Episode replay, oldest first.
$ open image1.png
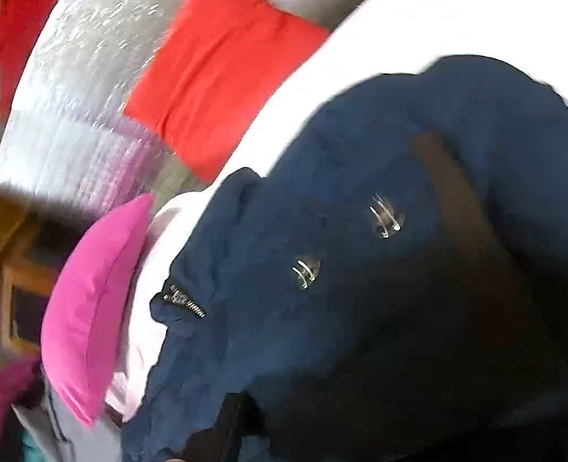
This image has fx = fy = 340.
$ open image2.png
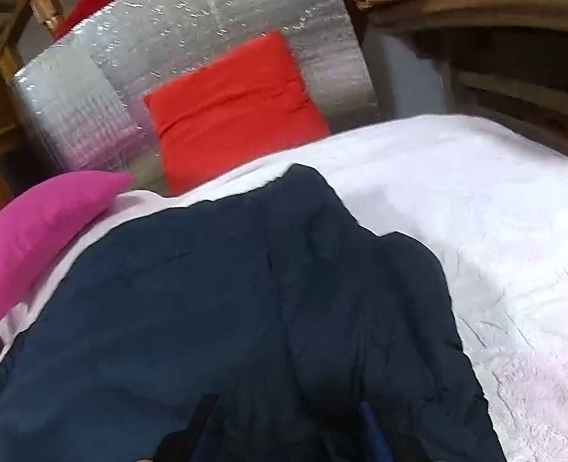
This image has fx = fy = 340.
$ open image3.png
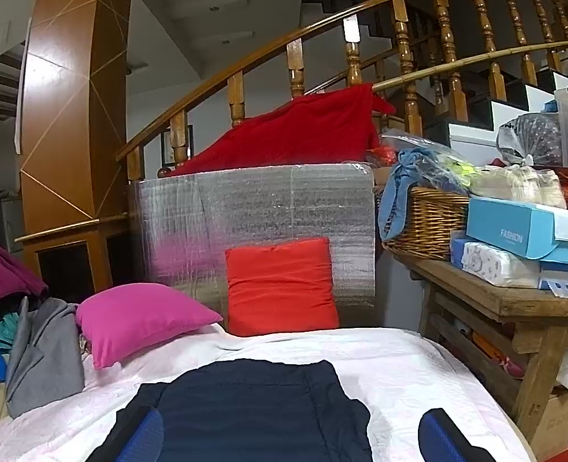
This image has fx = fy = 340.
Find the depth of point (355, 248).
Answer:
about 1327 mm
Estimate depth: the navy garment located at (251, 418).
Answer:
about 527 mm
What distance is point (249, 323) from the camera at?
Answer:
about 1124 mm
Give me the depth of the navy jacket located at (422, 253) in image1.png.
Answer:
about 102 mm
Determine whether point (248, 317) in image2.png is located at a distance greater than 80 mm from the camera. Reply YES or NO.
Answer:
YES
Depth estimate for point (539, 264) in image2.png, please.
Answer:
about 208 mm
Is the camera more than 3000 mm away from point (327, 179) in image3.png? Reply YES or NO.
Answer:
NO
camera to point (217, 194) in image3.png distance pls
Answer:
about 1317 mm
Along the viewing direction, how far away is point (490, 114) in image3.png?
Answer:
about 1349 mm
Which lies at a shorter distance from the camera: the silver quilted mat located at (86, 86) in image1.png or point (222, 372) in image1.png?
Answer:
point (222, 372) in image1.png
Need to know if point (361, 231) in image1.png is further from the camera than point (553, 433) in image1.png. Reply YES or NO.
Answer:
YES
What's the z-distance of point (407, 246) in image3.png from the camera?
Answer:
about 992 mm
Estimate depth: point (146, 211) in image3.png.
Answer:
about 1318 mm
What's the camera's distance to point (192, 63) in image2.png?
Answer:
about 839 mm
